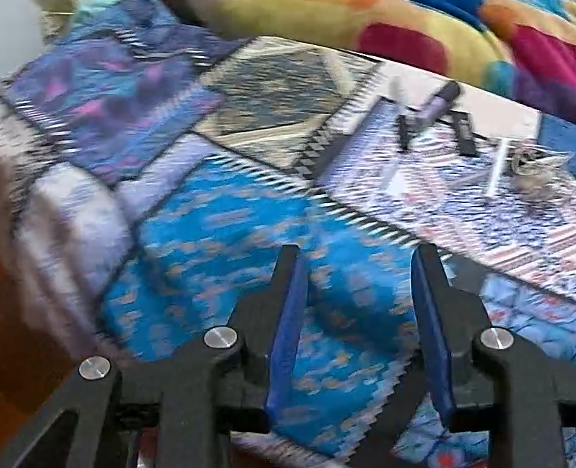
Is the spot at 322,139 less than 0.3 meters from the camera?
no

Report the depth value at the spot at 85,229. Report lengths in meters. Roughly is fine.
It's 0.34 meters away.

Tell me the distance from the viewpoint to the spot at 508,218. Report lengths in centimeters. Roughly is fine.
Its depth is about 36 centimeters.

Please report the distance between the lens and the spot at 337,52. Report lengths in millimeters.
Roughly 526 millimeters from the viewpoint.

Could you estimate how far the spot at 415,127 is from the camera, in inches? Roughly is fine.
Somewhere near 17 inches.

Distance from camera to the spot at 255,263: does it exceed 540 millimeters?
no

